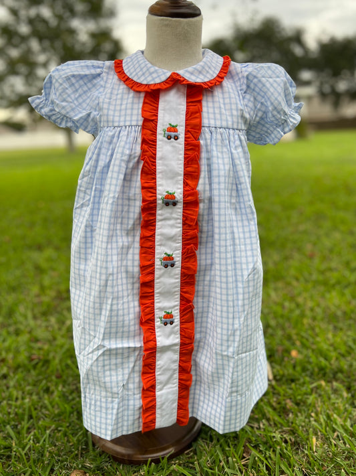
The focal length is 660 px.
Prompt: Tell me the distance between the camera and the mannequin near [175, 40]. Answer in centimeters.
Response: 94.9 cm

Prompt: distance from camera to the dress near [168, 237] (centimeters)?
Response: 95.1 cm

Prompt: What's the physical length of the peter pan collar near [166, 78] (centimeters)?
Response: 15.7 cm

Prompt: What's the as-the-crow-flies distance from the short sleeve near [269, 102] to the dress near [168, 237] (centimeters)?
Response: 24.3 cm

